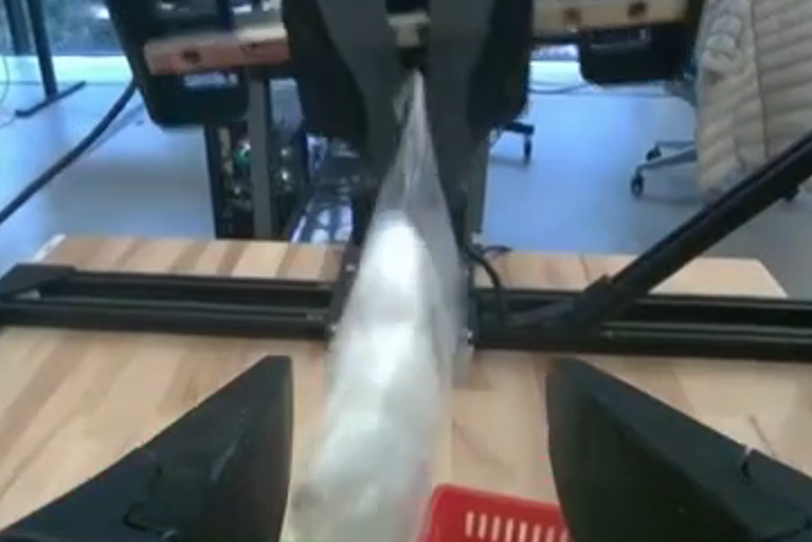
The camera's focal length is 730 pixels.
Query: What distance is the red basket seen at <477, 522> from the robot's fingertips?
Options: 31.0 centimetres | 193.4 centimetres | 57.1 centimetres | 105.1 centimetres
Result: 31.0 centimetres
